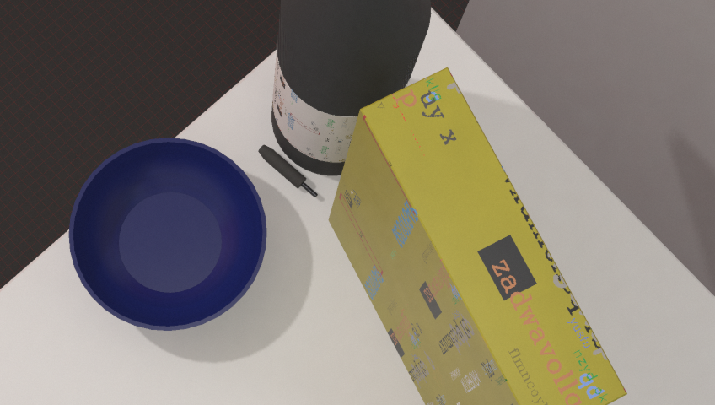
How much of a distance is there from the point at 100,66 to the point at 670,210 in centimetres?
69.7

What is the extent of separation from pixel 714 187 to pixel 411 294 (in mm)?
665

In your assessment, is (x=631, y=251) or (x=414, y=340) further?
(x=631, y=251)

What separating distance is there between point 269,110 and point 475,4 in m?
0.593

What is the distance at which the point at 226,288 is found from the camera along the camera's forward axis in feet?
3.433

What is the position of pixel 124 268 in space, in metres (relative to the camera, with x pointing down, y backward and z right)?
(0.047, -1.057, -0.165)

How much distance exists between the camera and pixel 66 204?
1765 millimetres

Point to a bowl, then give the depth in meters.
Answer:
(168, 234), 1.065 meters

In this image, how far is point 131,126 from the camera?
5.878ft

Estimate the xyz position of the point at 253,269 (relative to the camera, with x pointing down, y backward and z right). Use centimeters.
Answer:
(4.6, -103.4, -7.2)

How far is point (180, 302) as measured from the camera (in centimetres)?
104.9

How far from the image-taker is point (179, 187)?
1071mm

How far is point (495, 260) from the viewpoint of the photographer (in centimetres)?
79.1

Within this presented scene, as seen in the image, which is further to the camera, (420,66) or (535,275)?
(420,66)

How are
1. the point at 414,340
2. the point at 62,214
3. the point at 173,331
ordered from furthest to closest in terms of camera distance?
1. the point at 62,214
2. the point at 173,331
3. the point at 414,340

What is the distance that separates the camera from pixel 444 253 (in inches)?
31.09

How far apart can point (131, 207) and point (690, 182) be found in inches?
26.73

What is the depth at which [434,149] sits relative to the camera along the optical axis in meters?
0.802
